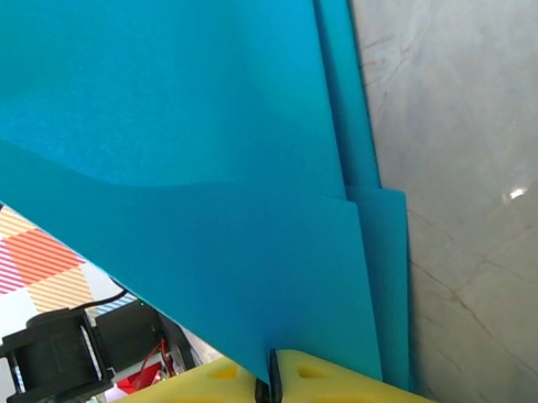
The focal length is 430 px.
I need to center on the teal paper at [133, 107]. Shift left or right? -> Left.
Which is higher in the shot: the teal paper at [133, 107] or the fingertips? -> The teal paper at [133, 107].
